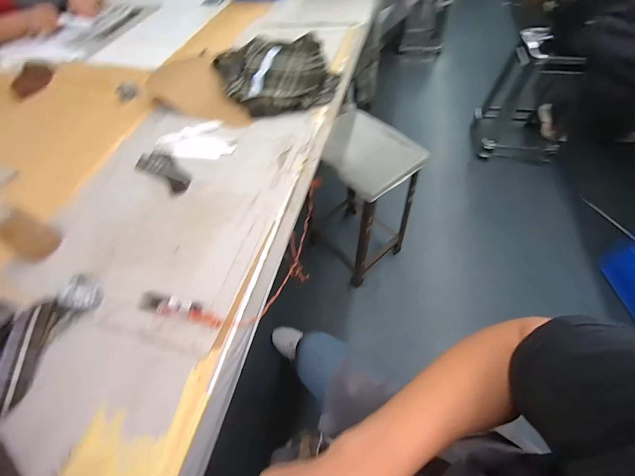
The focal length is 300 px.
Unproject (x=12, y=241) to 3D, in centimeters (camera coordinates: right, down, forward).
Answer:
(-50.4, 0.6, 49.0)

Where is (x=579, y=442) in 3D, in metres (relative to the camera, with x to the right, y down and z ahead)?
(0.154, 0.120, 0.174)

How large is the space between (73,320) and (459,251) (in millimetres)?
1822

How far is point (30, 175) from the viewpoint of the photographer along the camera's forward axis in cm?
65.6

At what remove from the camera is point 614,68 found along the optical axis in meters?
1.190

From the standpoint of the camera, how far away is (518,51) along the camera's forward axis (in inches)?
50.74

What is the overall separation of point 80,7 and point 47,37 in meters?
0.407

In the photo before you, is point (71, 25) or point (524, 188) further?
point (524, 188)

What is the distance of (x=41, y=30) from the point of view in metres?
0.968

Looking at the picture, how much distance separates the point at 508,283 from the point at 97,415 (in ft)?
5.895

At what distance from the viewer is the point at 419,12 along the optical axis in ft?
6.563

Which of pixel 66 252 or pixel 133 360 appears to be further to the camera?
pixel 66 252

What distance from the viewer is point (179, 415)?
1.175 ft

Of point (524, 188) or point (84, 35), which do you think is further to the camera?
point (524, 188)

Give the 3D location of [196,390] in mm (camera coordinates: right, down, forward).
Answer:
(-153, 193, 373)

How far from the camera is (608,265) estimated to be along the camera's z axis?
105.2cm

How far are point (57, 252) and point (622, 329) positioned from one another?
73.9 cm

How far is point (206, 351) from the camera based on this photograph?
0.405 metres

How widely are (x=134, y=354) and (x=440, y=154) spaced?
7.113 feet

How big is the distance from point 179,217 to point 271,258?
0.646 ft

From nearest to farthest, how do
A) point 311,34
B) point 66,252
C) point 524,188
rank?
point 66,252 < point 311,34 < point 524,188

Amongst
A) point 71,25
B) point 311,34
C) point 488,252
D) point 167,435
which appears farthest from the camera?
point 488,252

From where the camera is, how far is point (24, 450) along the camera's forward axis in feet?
1.152
